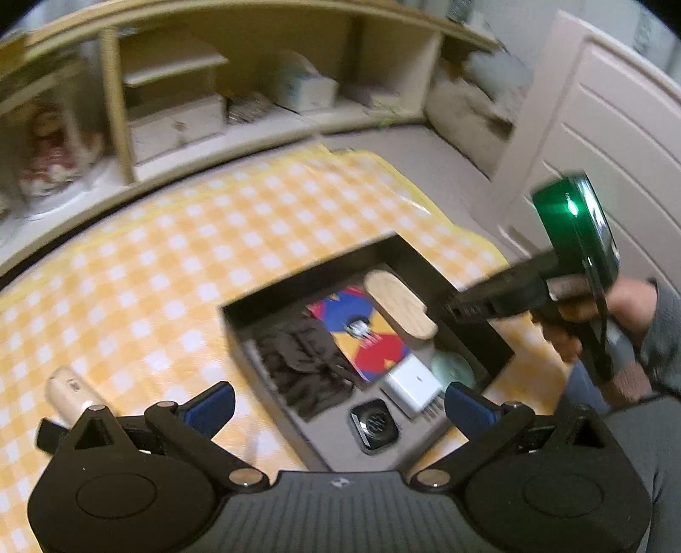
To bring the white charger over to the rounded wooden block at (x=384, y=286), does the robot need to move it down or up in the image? up
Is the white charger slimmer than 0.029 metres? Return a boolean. false
